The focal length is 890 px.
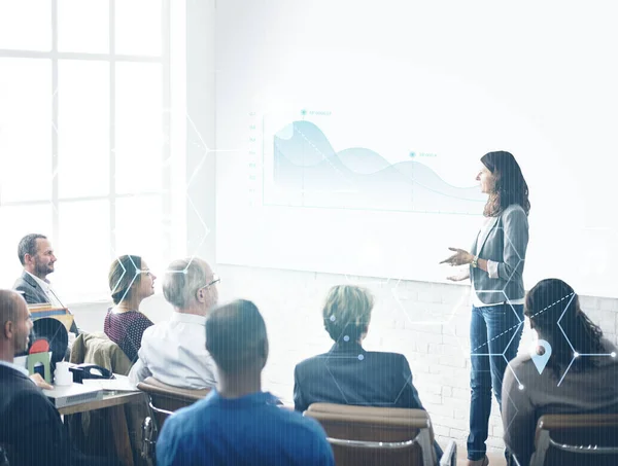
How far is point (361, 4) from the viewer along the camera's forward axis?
4.86 meters

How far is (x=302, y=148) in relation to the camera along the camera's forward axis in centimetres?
514

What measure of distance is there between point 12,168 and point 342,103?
181 cm

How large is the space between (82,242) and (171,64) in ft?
4.04

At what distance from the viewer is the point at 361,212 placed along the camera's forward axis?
4.95 meters

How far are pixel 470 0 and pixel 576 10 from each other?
1.83 feet

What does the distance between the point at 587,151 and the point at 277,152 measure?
1.85 m

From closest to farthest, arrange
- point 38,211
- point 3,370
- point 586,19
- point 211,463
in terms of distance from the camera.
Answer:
1. point 211,463
2. point 3,370
3. point 586,19
4. point 38,211

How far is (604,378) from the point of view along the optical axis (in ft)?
8.62

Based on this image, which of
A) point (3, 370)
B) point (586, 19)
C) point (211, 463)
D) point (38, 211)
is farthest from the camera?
point (38, 211)

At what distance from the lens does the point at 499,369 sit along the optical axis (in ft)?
13.4

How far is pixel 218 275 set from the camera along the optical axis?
219 inches

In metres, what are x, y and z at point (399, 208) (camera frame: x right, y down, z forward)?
(0.49, -0.13, 4.80)

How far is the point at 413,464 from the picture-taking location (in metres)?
2.45

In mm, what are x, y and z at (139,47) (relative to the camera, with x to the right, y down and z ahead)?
(-1014, -1109, 5324)

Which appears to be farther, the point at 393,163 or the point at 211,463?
the point at 393,163

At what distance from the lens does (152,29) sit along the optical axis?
539 centimetres

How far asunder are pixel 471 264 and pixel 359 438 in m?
1.80

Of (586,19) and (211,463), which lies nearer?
(211,463)

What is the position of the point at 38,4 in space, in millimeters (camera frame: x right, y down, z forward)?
(-1443, -1221, 4750)

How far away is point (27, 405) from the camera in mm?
2482

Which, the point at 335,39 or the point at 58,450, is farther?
the point at 335,39

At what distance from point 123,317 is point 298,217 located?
5.79 ft
